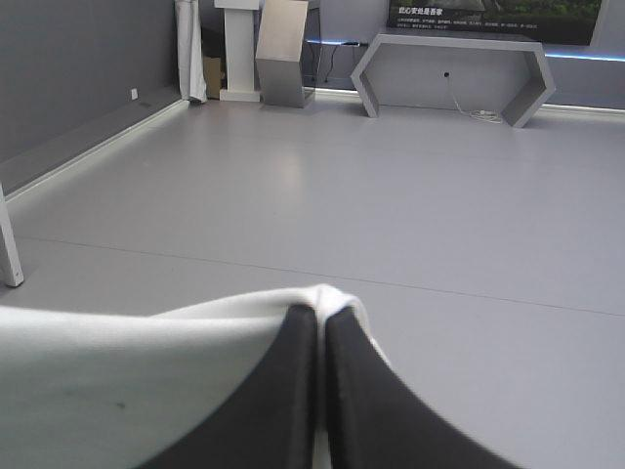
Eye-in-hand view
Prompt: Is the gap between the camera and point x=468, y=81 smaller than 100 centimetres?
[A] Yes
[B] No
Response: [B] No

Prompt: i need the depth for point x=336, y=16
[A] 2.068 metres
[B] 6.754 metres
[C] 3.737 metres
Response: [A] 2.068 metres

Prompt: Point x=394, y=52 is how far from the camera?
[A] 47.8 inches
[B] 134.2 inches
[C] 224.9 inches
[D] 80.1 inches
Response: [D] 80.1 inches

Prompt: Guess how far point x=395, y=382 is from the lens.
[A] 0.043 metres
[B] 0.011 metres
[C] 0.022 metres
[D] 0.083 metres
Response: [D] 0.083 metres

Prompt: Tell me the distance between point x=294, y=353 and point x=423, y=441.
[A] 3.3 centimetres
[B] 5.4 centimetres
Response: [A] 3.3 centimetres

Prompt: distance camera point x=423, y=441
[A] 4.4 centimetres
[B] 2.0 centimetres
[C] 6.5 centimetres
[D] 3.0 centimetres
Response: [C] 6.5 centimetres

